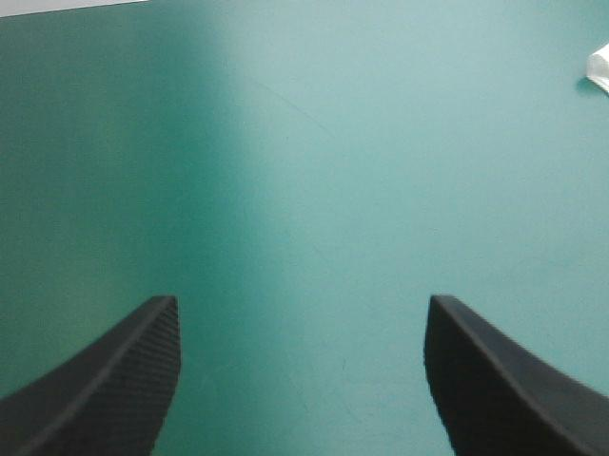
Compared with point (339, 220), point (417, 50) is farther from the lens by 152 mm.
Seen from the camera, of point (461, 350) and point (233, 124) the further one is point (233, 124).
A string stretched from point (233, 124) to point (581, 255) would measure 309 mm.
From the lens, point (520, 437) is about 73 mm away.
In camera coordinates, point (486, 67) has a depth of 496 mm.
Relative to the camera, point (581, 255) sits at a depth of 341 mm.
In the real scene, point (339, 220) and point (417, 50) are separated by 257 mm, point to point.
Measured point to point, point (520, 437) and point (486, 67) are 487 mm apart.
